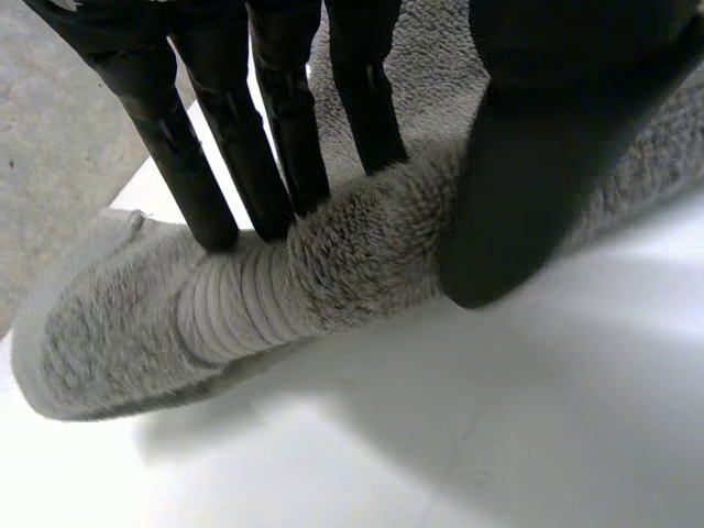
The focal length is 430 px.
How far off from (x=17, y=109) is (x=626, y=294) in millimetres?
578

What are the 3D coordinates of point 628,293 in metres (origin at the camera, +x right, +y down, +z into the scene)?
(0.112, 0.010, 0.174)

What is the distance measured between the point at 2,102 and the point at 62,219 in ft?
0.428

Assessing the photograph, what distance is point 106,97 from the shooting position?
1.661 ft

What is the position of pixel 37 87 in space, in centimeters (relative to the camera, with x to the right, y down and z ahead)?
(-34.2, -19.6, 46.5)

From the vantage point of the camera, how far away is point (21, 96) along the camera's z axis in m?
0.458

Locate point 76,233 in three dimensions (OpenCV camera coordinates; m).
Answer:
(-0.331, -0.041, 0.513)

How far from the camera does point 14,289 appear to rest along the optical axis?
0.485m

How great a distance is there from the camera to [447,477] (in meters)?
0.168

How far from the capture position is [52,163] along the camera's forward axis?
48.5cm

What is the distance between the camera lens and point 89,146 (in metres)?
0.505

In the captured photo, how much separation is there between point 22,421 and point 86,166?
0.972 feet

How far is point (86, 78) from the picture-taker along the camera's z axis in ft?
1.612

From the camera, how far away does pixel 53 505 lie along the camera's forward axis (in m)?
0.279

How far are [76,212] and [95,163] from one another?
0.063 m

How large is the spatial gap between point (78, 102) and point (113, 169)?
81mm

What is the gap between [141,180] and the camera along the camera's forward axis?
499 millimetres

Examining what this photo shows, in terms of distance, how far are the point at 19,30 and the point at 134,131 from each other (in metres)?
0.139
